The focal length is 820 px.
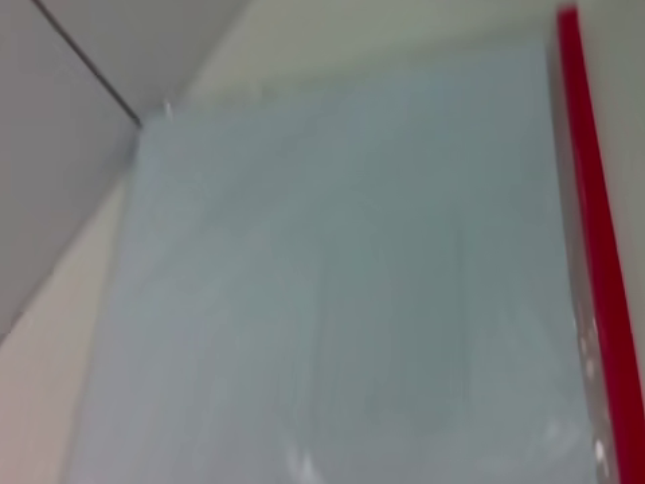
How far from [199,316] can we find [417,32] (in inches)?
7.37

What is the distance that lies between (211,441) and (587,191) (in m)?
0.19

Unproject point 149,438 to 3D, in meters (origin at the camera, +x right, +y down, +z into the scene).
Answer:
(-0.074, 0.084, 0.355)

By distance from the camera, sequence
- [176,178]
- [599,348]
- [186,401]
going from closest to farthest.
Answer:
[599,348], [186,401], [176,178]

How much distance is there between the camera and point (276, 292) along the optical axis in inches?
14.65

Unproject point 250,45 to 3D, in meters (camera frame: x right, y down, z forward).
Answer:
(-0.042, -0.116, 0.481)

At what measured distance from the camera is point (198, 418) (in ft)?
1.15

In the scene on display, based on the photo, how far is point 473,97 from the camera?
0.39 meters

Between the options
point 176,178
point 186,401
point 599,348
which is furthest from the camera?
point 176,178

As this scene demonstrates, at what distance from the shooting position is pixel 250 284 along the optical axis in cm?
38.0

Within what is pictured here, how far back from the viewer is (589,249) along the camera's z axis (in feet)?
1.06

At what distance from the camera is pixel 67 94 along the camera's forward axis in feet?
1.36

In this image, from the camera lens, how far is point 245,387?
0.35 m

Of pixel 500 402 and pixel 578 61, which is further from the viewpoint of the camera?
pixel 578 61

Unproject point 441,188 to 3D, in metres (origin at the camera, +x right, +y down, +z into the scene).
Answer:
(0.054, -0.024, 0.368)

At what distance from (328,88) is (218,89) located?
71 millimetres

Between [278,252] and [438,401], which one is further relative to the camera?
[278,252]

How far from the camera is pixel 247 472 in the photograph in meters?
0.33

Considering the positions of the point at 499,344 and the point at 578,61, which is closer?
the point at 499,344

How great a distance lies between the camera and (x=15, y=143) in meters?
0.40

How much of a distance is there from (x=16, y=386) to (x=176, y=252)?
9.8 centimetres

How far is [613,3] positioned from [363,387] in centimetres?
22.1

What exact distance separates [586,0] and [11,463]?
0.35m
